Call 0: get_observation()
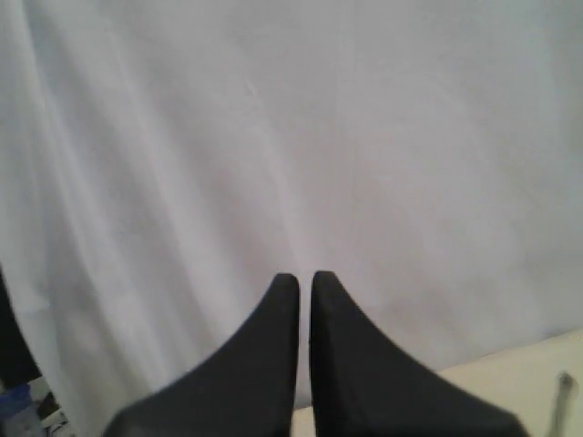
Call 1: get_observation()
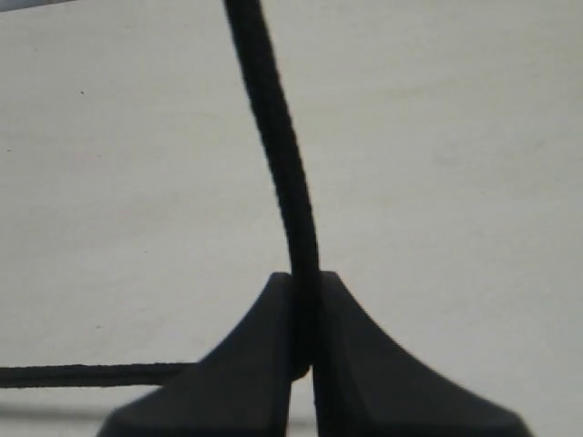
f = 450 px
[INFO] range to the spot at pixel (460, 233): 26cm
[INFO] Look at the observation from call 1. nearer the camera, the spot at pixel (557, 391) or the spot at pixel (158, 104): the spot at pixel (557, 391)
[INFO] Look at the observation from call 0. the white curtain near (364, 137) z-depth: 67cm
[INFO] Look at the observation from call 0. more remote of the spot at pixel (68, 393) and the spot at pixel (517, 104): the spot at pixel (68, 393)
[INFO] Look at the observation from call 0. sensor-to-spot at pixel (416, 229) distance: 68cm
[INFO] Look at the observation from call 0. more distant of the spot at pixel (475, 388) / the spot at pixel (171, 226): the spot at pixel (171, 226)
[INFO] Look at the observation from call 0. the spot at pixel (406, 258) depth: 69cm
